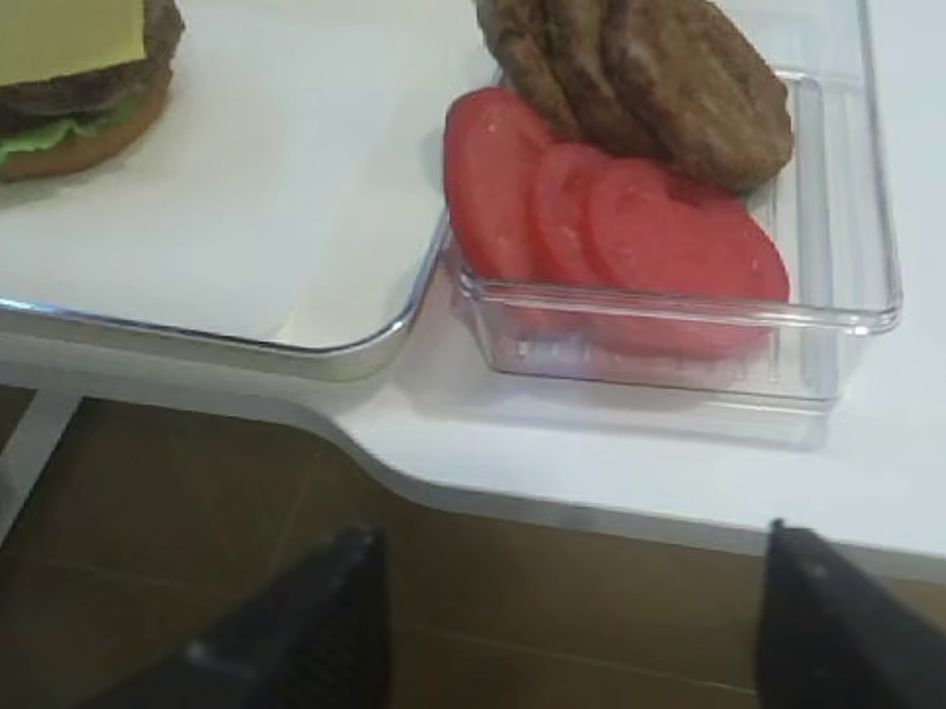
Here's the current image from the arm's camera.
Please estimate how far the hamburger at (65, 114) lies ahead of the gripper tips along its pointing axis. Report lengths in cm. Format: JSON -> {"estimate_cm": 27.3}
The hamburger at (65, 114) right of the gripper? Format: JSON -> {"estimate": false}
